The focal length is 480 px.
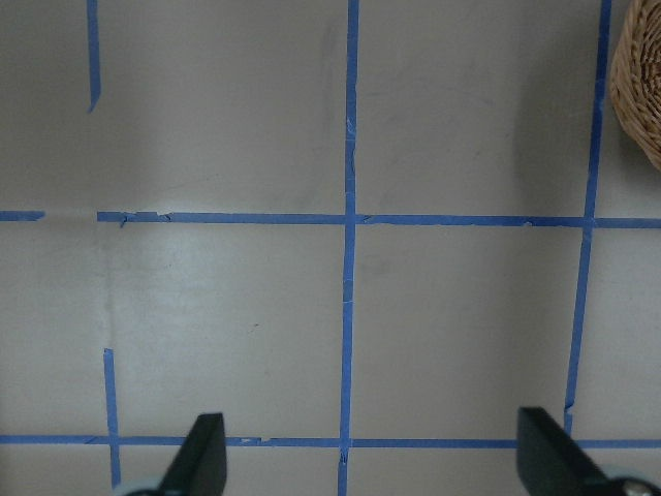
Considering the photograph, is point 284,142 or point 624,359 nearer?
point 284,142

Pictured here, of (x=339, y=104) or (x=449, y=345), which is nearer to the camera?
(x=339, y=104)

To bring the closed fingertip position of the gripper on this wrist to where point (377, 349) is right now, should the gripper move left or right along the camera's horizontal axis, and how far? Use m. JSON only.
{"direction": "right", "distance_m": 0.034}

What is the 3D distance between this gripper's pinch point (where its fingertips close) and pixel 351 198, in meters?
0.326

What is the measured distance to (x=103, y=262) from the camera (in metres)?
0.478

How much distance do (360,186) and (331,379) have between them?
201 millimetres

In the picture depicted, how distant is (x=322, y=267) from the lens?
47.9cm

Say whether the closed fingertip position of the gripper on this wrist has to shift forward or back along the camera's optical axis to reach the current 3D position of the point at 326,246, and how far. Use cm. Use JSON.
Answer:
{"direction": "forward", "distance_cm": 31.5}

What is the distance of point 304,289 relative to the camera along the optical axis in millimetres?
483

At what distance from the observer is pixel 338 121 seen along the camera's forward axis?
456 mm

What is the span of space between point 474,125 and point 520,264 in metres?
0.144

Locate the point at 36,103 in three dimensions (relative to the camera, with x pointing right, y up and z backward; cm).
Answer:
(-28.1, 13.7, -45.4)

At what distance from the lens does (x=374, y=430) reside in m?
0.507

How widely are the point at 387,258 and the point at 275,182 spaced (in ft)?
0.439

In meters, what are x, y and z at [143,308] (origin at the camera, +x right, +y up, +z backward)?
(-0.192, -0.061, -0.486)

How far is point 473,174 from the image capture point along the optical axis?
46.5 centimetres

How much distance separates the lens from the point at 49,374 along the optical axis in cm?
49.7

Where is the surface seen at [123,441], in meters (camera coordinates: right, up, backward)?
(-0.222, -0.205, -0.508)

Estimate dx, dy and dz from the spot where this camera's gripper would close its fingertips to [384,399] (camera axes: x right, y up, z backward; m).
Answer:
(0.043, -0.100, -0.342)

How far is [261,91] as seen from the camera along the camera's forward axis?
45.2cm

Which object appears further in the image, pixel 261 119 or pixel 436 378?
pixel 436 378

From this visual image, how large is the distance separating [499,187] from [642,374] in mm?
252

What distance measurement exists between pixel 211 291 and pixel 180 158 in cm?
13.4

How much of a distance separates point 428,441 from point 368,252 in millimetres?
214

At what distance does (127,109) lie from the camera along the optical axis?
1.491 feet
